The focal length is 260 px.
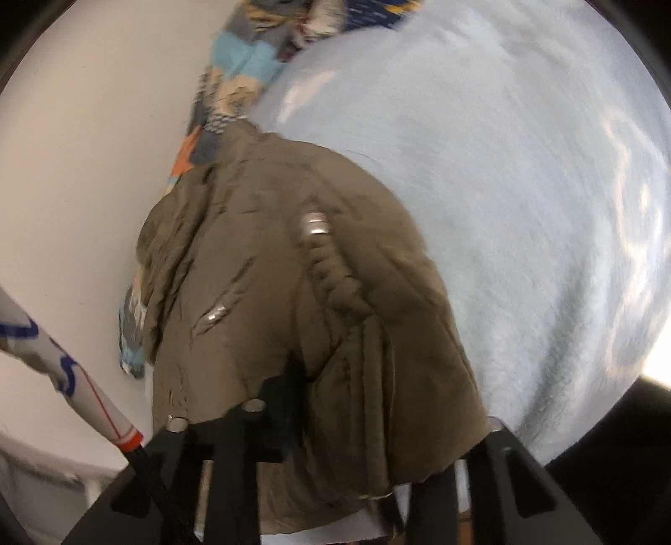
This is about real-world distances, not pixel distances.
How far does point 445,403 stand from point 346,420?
36mm

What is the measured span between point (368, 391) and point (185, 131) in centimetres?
131.2

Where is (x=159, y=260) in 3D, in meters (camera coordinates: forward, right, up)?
(0.364, -0.289, 0.050)

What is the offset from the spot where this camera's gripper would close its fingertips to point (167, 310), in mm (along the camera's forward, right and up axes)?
(257, -287, 1)

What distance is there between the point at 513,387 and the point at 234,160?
36.5 cm

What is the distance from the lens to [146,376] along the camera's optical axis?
33.22 inches

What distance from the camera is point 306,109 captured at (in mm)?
280

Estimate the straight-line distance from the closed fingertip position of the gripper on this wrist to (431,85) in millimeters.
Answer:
197

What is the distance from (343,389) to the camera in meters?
0.09

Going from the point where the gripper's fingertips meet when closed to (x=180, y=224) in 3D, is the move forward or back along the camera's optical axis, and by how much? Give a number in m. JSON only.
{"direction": "forward", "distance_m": 0.212}

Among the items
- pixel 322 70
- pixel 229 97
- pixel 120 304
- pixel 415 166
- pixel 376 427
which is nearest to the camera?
pixel 376 427

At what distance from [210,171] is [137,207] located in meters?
1.07

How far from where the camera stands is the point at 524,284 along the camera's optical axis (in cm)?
8.3

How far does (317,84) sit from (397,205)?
0.31 m

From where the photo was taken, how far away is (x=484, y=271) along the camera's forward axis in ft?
0.31

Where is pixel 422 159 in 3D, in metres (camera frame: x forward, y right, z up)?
(0.126, 0.052, 0.074)

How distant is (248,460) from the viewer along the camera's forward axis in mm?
58

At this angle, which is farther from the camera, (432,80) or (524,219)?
(432,80)

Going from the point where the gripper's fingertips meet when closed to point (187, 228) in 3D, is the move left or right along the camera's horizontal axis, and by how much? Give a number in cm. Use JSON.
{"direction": "left", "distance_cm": 20.9}

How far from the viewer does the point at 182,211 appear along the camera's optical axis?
0.34 meters

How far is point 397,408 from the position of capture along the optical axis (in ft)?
0.25

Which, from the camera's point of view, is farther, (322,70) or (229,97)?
(229,97)

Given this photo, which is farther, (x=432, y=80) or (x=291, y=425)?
(x=432, y=80)

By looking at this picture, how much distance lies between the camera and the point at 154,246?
38.4 cm

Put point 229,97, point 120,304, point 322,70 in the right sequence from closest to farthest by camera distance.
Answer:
point 322,70, point 229,97, point 120,304

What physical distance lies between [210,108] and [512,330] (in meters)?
0.94

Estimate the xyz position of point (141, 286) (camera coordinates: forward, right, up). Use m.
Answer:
(0.455, -0.413, 0.006)
